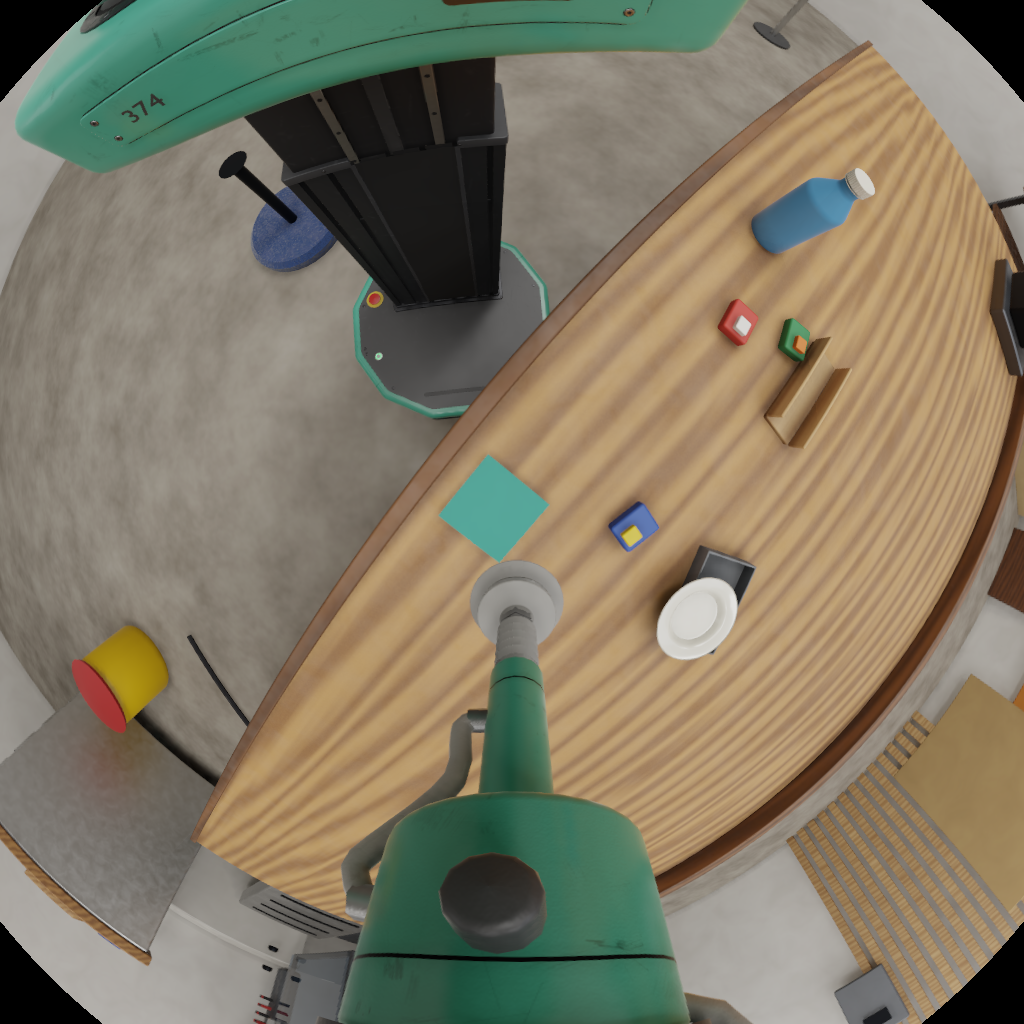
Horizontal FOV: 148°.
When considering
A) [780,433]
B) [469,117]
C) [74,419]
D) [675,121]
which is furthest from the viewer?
[74,419]

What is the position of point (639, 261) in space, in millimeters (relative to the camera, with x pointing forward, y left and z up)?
(390, -152, 300)

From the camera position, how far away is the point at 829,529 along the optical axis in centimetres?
48.3

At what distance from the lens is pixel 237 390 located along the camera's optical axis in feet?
3.882

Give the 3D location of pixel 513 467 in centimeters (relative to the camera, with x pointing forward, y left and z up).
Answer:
(44.2, -0.2, 5.0)

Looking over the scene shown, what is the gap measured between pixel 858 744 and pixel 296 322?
82.08 inches

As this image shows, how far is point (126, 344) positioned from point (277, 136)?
5.886ft

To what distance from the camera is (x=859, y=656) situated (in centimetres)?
55.8

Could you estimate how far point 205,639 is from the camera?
1413 mm

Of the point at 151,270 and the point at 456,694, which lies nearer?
the point at 456,694

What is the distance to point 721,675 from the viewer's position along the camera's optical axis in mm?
530

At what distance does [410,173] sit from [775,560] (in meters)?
0.727

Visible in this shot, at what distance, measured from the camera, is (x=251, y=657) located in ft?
4.720

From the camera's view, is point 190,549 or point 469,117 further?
point 190,549

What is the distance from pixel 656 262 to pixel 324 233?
122.8 cm

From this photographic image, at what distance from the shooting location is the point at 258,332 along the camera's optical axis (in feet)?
3.739

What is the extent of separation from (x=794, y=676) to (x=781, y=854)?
4.100 metres

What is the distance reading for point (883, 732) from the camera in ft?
6.353

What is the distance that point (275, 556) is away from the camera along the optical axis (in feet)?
4.384

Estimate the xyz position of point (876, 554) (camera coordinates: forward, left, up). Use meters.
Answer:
(0.503, -0.668, -0.078)

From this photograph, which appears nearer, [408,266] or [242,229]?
[408,266]

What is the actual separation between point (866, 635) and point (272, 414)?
1.822 meters

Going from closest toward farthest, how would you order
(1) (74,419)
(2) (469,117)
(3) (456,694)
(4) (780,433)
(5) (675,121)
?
(2) (469,117) → (4) (780,433) → (3) (456,694) → (5) (675,121) → (1) (74,419)
